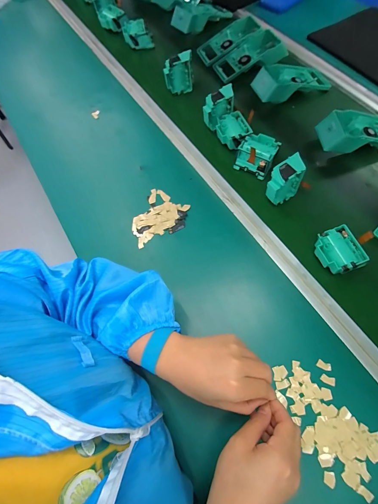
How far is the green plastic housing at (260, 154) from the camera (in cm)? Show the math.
Endpoints: (264, 134), (247, 171)
True size ≈ 8.7 cm
Apparent size = sqrt((264 - 247)^2 + (171 - 134)^2) = 41 px
Focal length ≈ 260 px
Depth = focal length * true size / apparent size = 260 * 8.7 / 41 = 55.2 cm
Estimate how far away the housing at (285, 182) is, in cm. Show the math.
Endpoints: (265, 193), (306, 166)
True size ≈ 9.3 cm
Apparent size = sqrt((306 - 265)^2 + (193 - 166)^2) = 49 px
Depth = focal length * true size / apparent size = 260 * 9.3 / 49 = 49.3 cm
